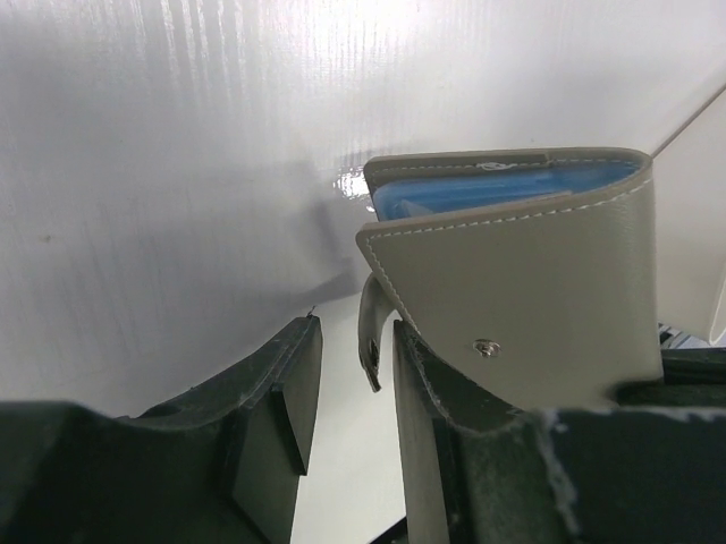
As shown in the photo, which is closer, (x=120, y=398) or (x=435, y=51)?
(x=120, y=398)

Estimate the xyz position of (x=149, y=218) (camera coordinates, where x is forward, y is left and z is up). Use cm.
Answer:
(12.3, 6.1, 1.6)

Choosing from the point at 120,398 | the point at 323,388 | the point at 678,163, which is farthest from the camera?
the point at 678,163

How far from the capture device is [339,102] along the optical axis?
148 mm

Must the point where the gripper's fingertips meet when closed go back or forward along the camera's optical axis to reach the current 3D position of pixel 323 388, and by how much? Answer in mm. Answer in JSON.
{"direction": "forward", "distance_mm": 40}

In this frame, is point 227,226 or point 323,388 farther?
point 323,388

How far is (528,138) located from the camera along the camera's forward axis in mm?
221

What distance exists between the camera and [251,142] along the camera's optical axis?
13.4cm

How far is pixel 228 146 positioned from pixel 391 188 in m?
0.05

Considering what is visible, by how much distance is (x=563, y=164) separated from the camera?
0.354ft

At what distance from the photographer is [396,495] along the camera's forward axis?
0.842 ft

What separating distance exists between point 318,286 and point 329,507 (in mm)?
124

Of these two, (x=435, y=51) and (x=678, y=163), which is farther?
(x=678, y=163)

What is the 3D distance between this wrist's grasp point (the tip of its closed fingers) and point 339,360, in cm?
4.6

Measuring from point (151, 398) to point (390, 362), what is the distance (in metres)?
0.11

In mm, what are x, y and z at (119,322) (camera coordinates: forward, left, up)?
(128, 72, -14)

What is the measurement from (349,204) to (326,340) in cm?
5.6

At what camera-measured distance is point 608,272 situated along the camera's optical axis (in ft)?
0.35

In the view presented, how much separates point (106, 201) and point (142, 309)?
1.32 inches

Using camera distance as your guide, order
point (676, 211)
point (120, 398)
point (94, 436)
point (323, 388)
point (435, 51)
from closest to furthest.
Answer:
point (94, 436)
point (120, 398)
point (435, 51)
point (323, 388)
point (676, 211)

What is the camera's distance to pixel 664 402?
0.12m

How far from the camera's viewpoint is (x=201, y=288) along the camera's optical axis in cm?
14.0

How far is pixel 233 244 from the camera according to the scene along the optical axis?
0.14 metres

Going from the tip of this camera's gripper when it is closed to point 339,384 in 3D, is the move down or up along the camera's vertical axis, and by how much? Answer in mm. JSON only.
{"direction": "down", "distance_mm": 32}

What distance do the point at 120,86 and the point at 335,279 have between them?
0.309ft

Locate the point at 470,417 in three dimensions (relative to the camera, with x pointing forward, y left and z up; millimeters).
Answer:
(70, -16, -22)

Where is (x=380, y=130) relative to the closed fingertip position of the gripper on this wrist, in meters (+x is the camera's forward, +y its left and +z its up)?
(0.013, -0.010, 0.069)
